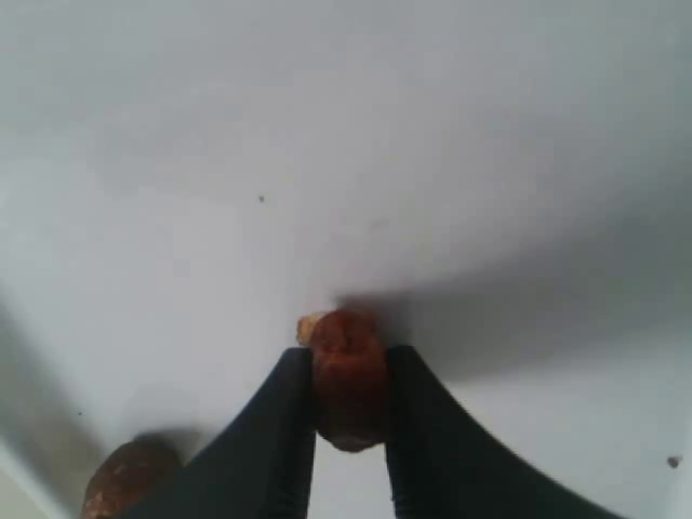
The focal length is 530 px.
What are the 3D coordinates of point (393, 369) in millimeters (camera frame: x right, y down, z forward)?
(10, 26, 105)

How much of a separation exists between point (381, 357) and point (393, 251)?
0.072ft

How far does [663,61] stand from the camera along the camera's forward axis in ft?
0.298

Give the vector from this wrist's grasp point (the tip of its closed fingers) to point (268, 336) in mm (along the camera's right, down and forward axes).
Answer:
(-19, -11, 5)

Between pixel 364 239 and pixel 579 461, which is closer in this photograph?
pixel 364 239

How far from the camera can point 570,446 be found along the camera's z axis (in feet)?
0.500

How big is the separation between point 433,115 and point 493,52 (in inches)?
0.55

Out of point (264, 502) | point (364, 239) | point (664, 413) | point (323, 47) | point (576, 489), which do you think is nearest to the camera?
point (264, 502)

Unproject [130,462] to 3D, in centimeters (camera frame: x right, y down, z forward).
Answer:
(-5.4, 5.7, 13.6)

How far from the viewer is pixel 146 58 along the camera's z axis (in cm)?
8.8

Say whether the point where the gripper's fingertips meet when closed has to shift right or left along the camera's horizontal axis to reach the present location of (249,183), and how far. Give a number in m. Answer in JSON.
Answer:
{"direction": "left", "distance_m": 0.020}

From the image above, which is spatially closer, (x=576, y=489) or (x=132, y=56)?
(x=132, y=56)

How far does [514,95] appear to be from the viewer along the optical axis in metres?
0.093

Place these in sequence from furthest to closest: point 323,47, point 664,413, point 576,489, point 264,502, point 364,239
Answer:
point 576,489, point 664,413, point 364,239, point 323,47, point 264,502

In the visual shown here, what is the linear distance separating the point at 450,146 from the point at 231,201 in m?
0.043

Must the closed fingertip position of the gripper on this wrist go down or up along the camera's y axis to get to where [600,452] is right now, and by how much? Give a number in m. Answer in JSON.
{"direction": "down", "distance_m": 0.028}

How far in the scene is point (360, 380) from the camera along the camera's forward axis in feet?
0.334

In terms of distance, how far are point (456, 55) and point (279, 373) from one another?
0.065m

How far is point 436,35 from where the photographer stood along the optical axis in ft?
0.286

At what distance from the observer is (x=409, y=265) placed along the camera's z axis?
0.114 meters

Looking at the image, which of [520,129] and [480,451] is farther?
[520,129]

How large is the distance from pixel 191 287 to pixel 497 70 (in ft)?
0.245

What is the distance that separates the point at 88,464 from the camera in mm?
150

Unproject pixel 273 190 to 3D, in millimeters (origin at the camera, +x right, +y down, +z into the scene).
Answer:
(-14, -9, 103)

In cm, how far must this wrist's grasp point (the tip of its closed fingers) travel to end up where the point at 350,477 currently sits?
5.3

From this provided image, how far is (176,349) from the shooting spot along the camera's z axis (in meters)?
0.126
